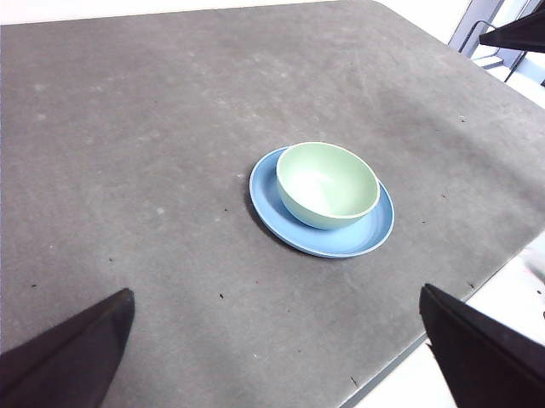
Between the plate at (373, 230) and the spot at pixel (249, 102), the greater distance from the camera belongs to the spot at pixel (249, 102).
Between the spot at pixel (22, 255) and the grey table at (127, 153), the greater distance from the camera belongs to the grey table at (127, 153).
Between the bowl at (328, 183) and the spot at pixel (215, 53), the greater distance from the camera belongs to the spot at pixel (215, 53).
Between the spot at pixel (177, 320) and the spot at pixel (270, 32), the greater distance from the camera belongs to the spot at pixel (270, 32).
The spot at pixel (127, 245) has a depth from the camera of 17 in.
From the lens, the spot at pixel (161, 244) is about 17 in away.
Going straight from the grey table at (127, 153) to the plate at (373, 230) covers 14 in.
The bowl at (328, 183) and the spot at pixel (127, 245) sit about 11 in from each other.
